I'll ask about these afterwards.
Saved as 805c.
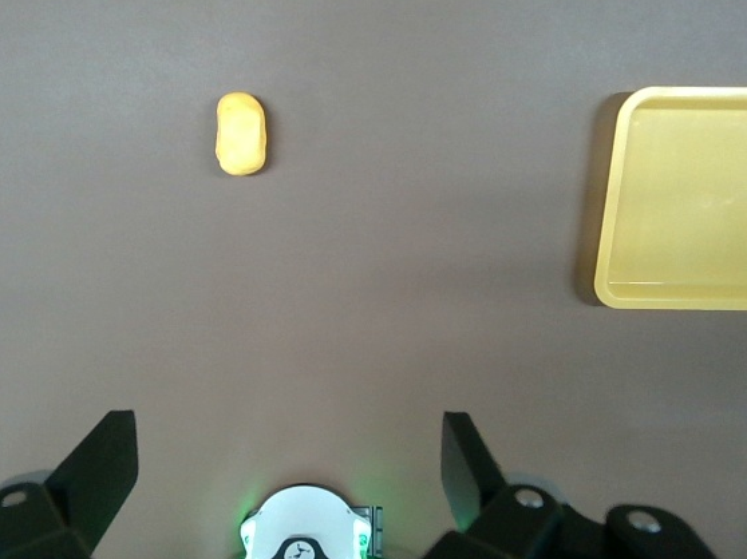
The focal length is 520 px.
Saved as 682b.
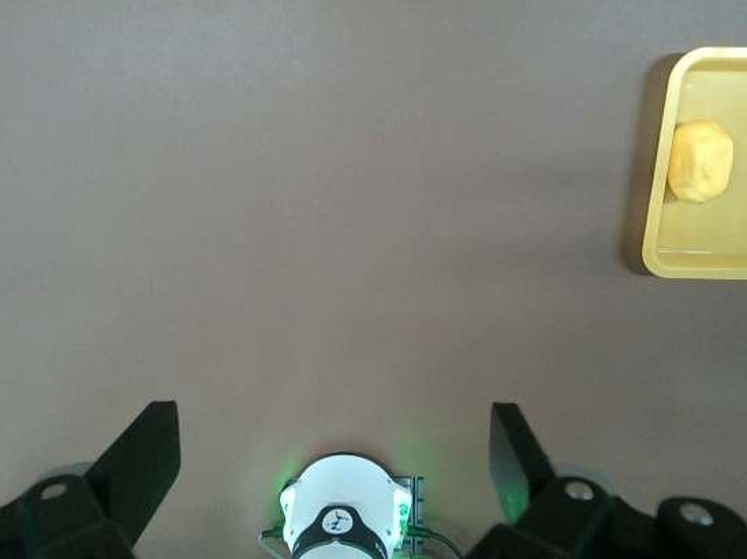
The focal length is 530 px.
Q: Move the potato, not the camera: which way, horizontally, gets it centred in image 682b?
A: Left.
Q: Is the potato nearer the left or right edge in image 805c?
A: Left.
